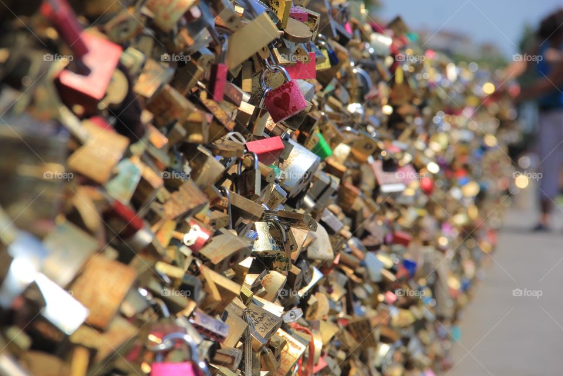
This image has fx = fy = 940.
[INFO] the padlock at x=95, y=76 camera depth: 57.6 cm
